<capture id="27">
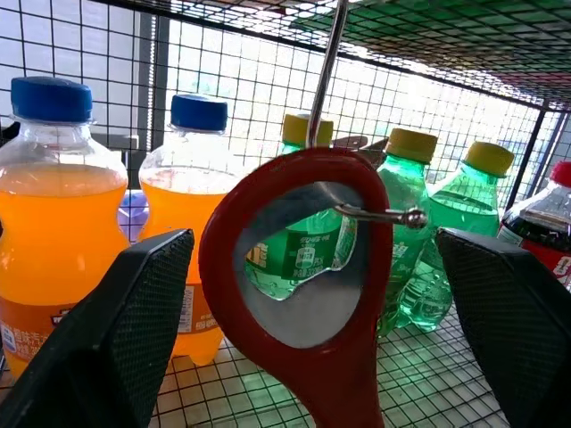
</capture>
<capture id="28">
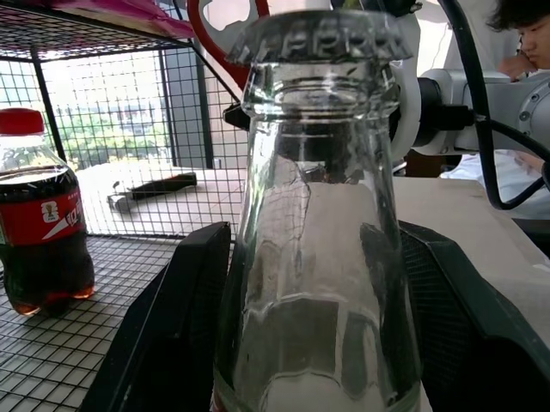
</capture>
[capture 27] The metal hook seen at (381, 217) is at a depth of 91 mm.
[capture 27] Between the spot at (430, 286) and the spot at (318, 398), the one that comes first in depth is the spot at (318, 398).
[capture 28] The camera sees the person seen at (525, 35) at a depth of 882 mm.
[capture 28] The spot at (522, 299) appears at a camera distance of 260 mm.
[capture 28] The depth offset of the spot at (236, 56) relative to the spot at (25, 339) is -174 mm.
